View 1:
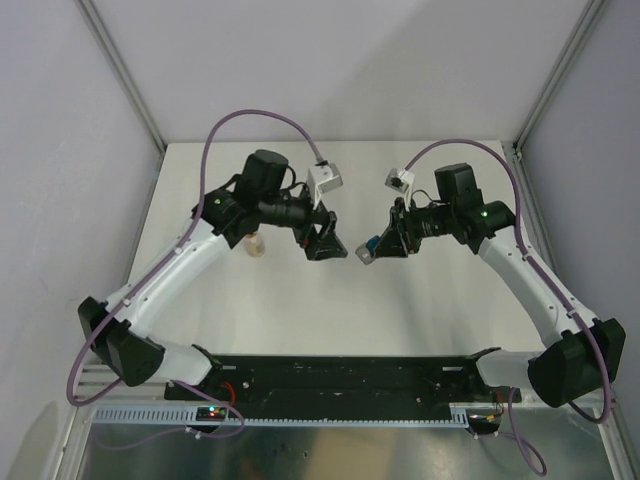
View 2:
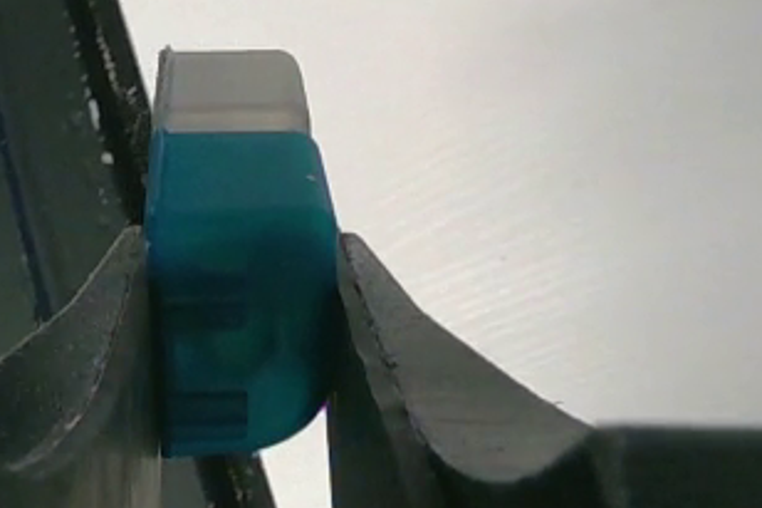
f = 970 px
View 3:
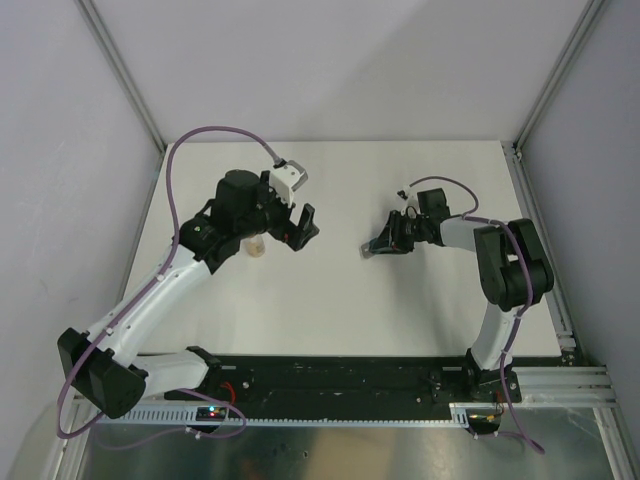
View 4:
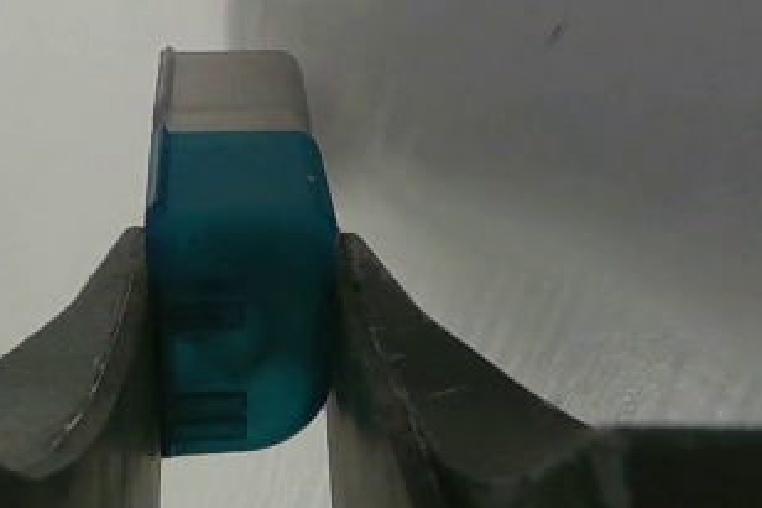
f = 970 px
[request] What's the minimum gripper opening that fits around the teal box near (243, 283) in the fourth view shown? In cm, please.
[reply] 2.3 centimetres
